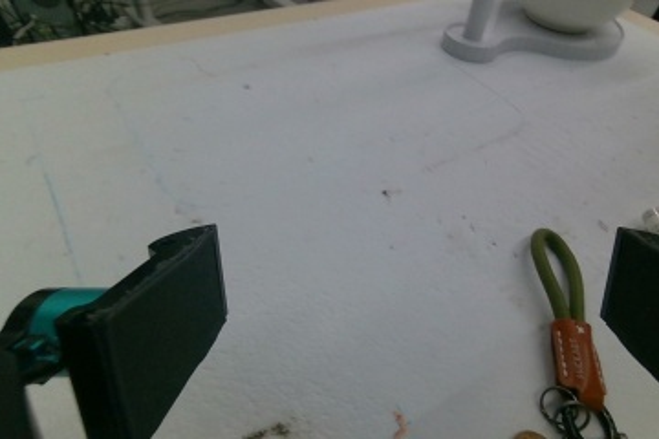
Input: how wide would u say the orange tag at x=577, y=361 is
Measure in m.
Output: 0.021 m
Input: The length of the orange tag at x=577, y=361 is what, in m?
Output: 0.038 m
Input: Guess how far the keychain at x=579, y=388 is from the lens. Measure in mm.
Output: 175 mm
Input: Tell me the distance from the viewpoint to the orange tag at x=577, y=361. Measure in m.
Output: 0.182 m
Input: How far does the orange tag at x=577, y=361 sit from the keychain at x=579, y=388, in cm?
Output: 1.2 cm
